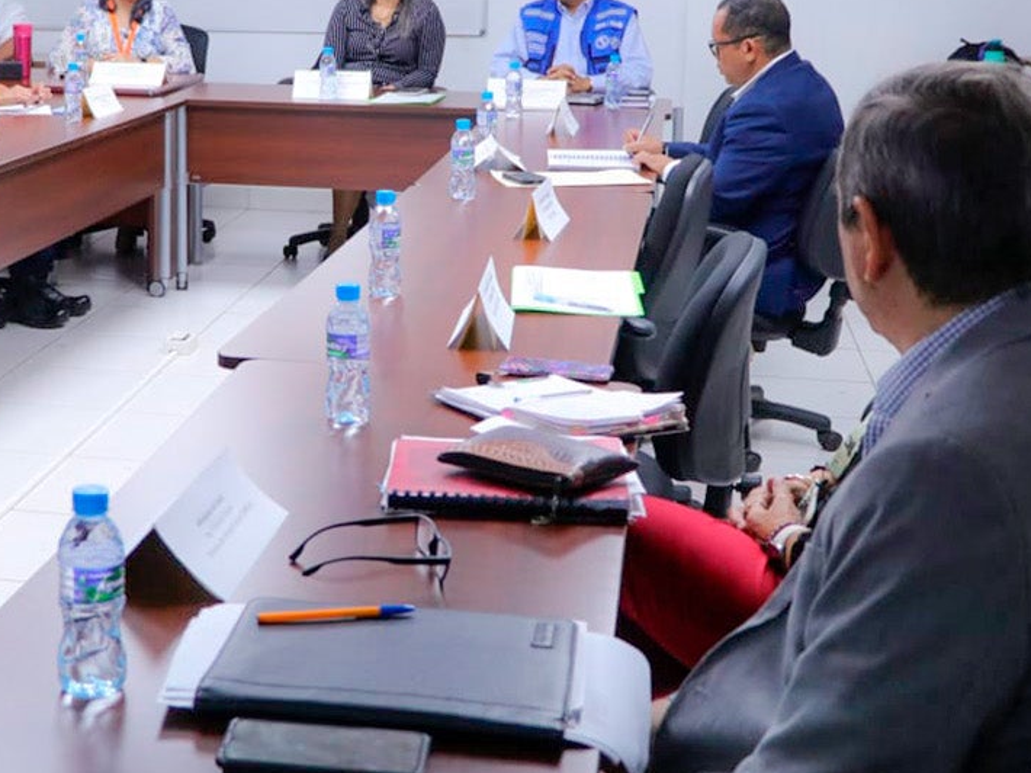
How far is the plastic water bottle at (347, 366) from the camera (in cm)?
255.9
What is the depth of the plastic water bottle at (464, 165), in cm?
471.1
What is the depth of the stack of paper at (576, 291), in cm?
343.9
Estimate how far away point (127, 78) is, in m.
6.723
